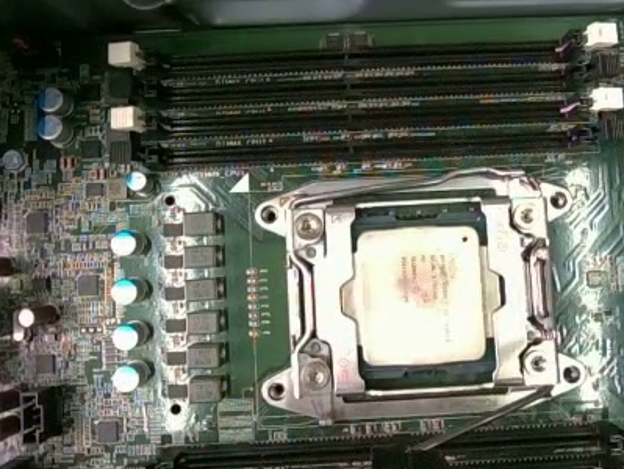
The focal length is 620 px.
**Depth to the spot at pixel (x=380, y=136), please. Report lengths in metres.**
Looks like 0.200 m.

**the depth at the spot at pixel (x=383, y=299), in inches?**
Roughly 7.5 in from the viewpoint.

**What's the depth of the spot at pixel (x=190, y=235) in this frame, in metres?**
Around 0.197 m.

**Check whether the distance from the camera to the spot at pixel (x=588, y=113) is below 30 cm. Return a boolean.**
true

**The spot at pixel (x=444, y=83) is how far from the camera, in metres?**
Maybe 0.198 m.

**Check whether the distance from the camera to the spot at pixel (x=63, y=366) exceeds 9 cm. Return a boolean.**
true

